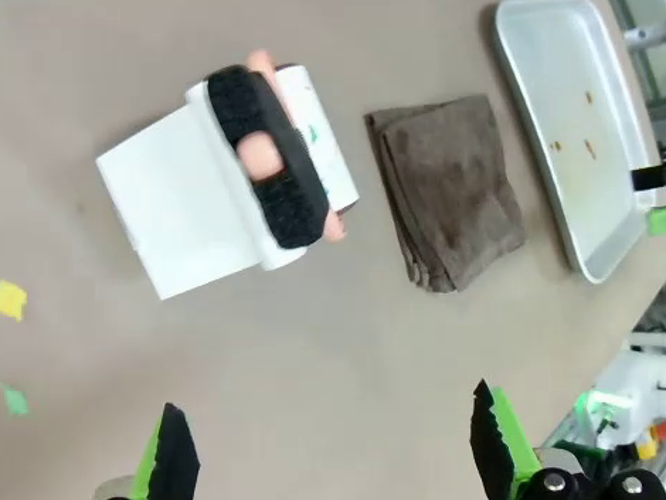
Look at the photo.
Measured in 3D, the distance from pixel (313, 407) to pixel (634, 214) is 613 mm.
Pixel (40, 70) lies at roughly 286 mm from the camera.
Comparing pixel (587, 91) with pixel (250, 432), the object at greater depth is pixel (587, 91).
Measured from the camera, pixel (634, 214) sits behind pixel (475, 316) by 217 mm.
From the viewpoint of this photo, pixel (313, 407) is 384 mm away.
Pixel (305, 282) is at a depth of 387 mm.
